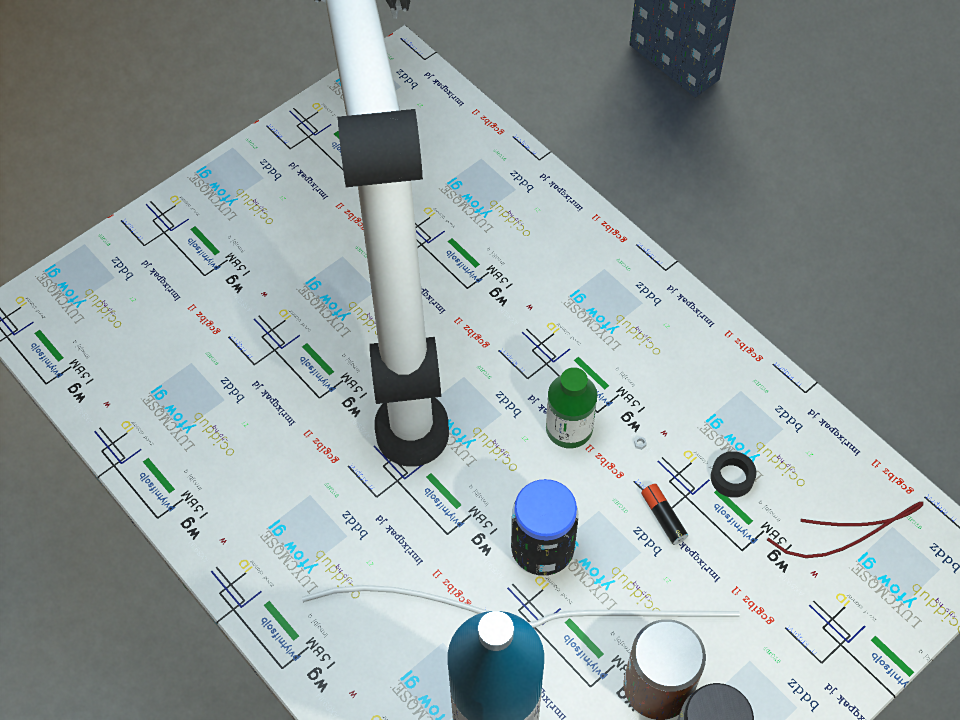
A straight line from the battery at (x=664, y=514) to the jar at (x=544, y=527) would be 0.17 m long.
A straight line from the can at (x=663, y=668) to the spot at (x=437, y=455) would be 0.38 m long.
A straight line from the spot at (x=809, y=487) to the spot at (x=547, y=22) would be 1.74 m long.
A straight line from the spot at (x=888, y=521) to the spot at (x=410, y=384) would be 0.56 m long.
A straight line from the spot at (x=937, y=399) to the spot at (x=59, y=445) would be 1.62 m long.
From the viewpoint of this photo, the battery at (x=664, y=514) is 1.56 m away.
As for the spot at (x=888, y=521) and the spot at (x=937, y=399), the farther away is the spot at (x=937, y=399).
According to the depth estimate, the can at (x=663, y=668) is 1.38 m from the camera.
